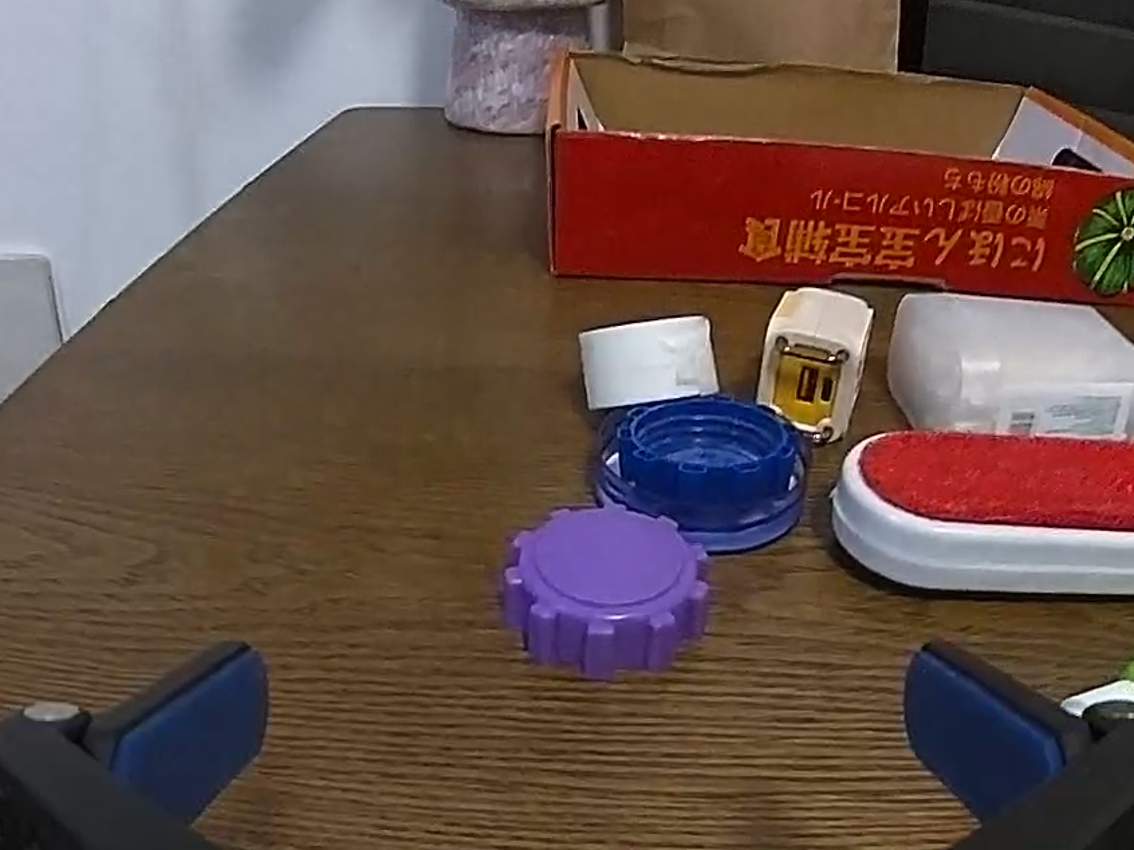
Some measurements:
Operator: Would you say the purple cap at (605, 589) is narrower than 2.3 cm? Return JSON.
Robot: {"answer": false}
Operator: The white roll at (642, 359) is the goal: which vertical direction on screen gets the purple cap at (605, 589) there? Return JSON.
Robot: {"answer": "up"}
